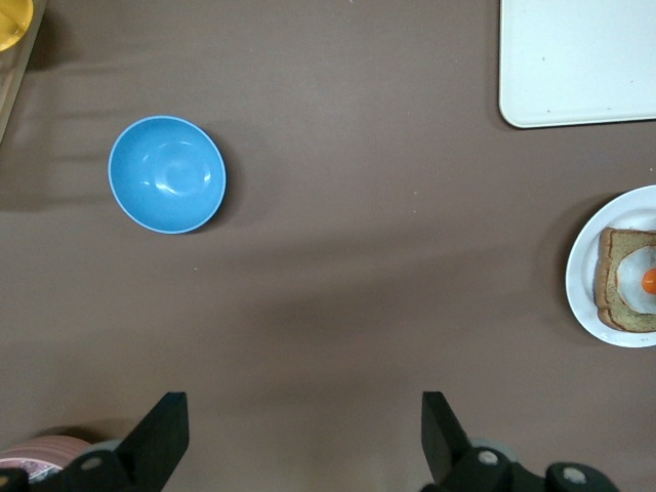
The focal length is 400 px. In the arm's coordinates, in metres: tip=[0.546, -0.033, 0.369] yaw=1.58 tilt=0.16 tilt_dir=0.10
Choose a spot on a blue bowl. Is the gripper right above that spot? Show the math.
Blue bowl: pixel (167, 169)
Spot straight below the gripper: (319, 229)
Gap right in the picture ≈ -0.188 m
Gap up in the picture ≈ 0.082 m
Picture right, in the arm's axes = (cos(yaw), sin(yaw)) = (cos(1.58), sin(1.58)) = (-0.009, 1.000)
Picture up, in the arm's axes = (-sin(yaw), cos(yaw)) = (-1.000, -0.009)
Move = gap right · picture right + gap up · picture up = -0.188 · (-0.009, 1.000) + 0.082 · (-1.000, -0.009) = (-0.080, -0.189) m
Target = tip + move = (0.546, -0.033) + (-0.080, -0.189) = (0.466, -0.222) m
Length of the move = √((-0.080)² + (-0.189)²) = 0.205 m
Lined up (within 0.02 m)? 0.205 ≥ 0.02, so no
